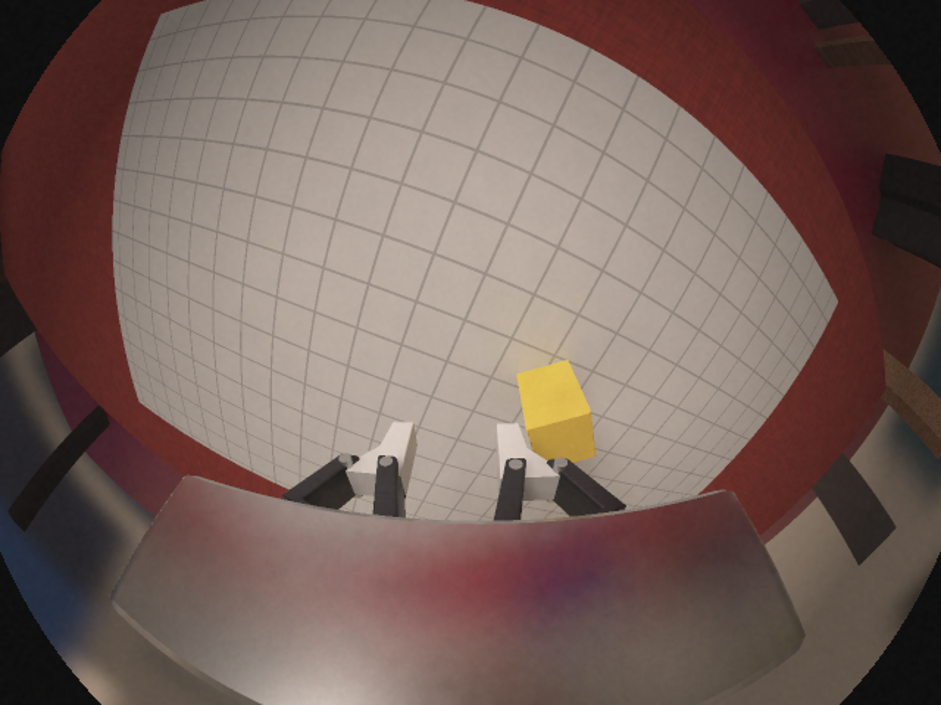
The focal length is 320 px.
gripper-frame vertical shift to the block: up by 0.5 cm
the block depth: 12.8 cm
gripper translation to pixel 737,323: right by 16.7 cm, then up by 3.6 cm, then forward by 4.5 cm
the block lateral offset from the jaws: right by 4.2 cm
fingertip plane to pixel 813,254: 4.4 cm
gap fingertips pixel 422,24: 18.0 cm
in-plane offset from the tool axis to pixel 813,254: right by 23.8 cm, then up by 9.2 cm
